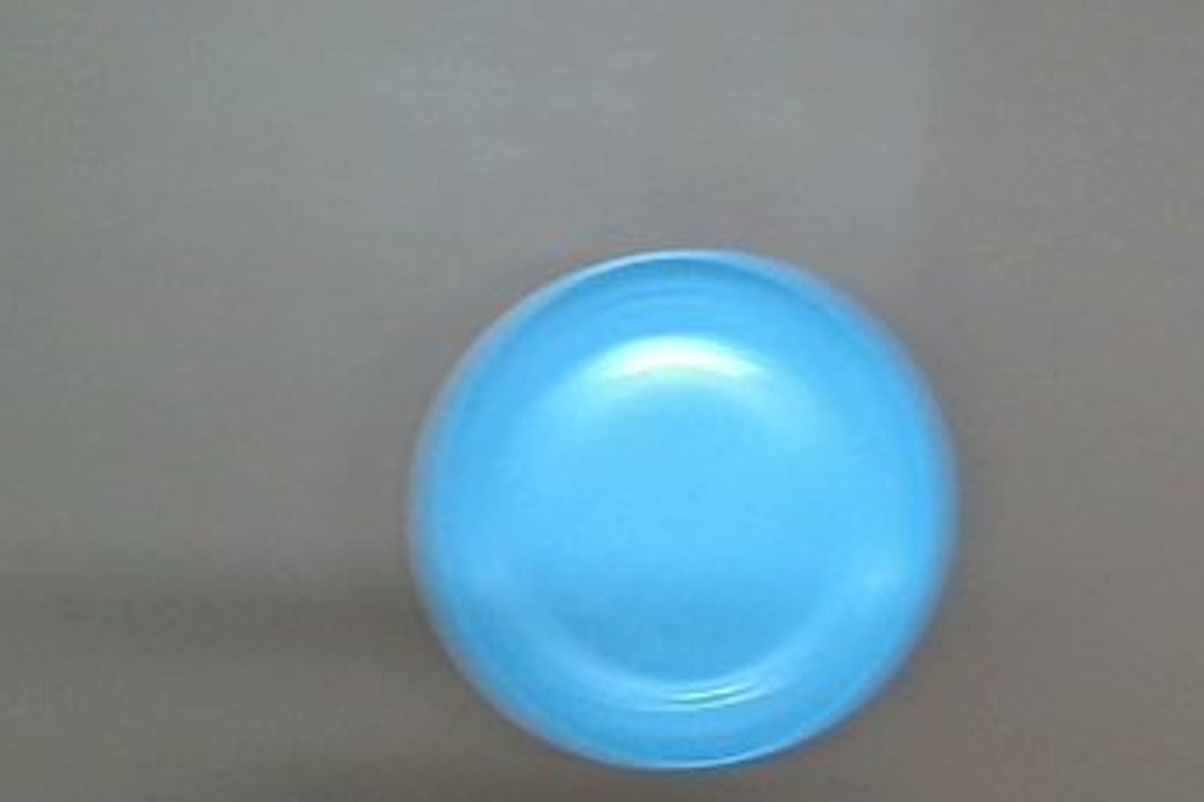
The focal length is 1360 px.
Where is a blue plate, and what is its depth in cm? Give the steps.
Location: (684, 509)
Edges: (414, 509), (950, 509)
Size in the image = 950 − 414 = 536 px
True size ≈ 20.4 cm
Depth = focal length × true size ÷ size in the image = 1360 × 20.4 ÷ 536 = 51.8 cm
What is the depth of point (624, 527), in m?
0.528
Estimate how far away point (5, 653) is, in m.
0.497
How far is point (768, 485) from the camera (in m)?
0.537
